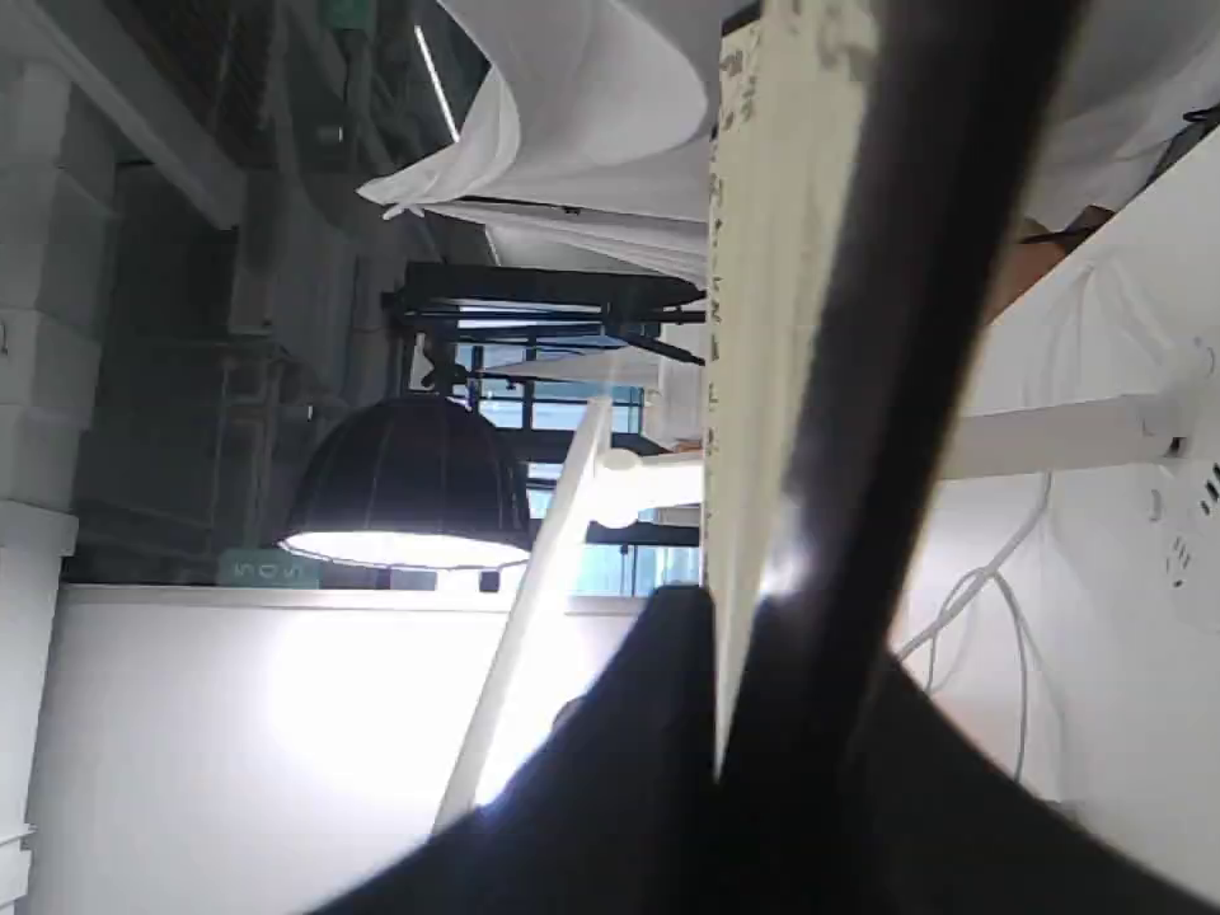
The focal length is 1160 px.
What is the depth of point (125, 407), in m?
4.088
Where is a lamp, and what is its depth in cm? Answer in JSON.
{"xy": [409, 500], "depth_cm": 341.7}
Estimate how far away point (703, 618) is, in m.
0.107
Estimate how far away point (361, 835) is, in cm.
334.7
